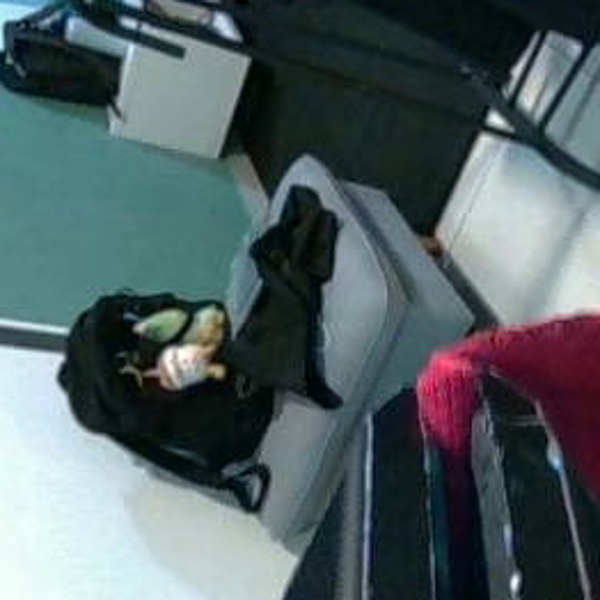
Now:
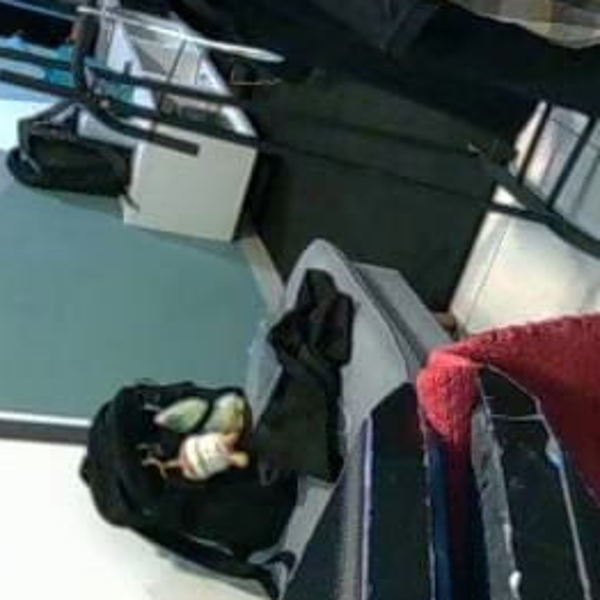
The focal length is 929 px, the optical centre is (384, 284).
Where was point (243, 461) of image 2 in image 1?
[221, 373]
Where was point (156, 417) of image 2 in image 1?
[135, 327]
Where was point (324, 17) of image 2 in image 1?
out of view
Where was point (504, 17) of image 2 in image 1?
out of view
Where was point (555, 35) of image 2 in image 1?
out of view
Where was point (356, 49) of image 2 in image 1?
out of view
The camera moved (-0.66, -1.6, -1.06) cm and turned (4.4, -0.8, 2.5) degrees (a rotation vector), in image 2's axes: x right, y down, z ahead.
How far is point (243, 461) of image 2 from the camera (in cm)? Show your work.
In image 1: (221, 373)
Lens distortion: small
Corrected for the turn = (221, 373) rotated by (-4.4, 0.8, -2.5) degrees = (238, 452)
Disparity in y = 452 - 461 = -9 px, too small to triangulate
Estimated depth ~ 147.2 cm
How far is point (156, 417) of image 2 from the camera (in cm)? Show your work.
In image 1: (135, 327)
Lens distortion: small
Corrected for the turn = (135, 327) rotated by (-4.4, 0.8, -2.5) degrees = (151, 409)
Disparity in y = 409 - 417 = -8 px, too small to triangulate
Estimated depth ~ 152.7 cm
